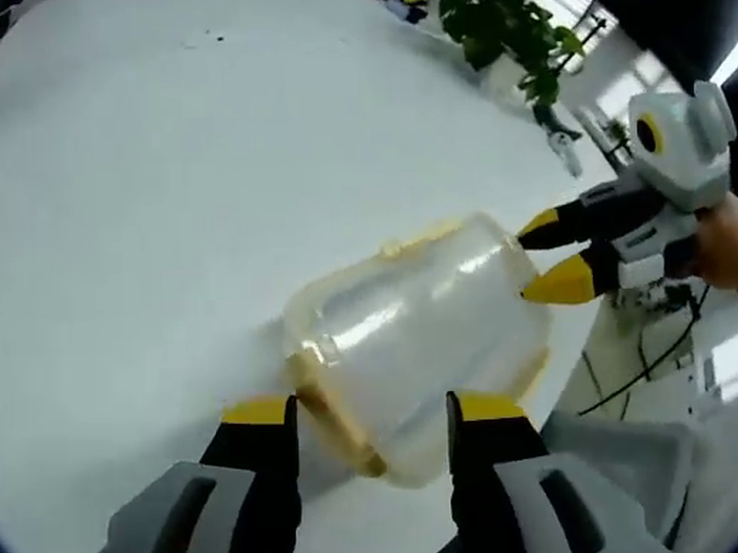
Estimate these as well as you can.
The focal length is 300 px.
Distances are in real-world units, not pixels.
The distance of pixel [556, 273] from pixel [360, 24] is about 60.8 centimetres.
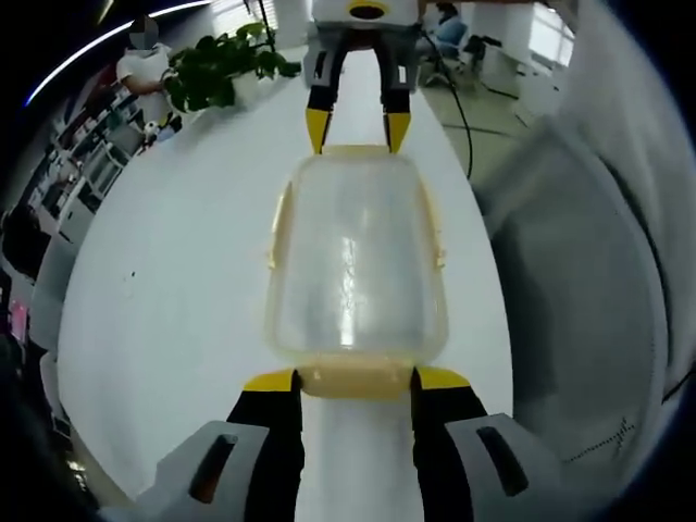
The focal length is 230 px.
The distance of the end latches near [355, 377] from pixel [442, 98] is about 296.4 centimetres.
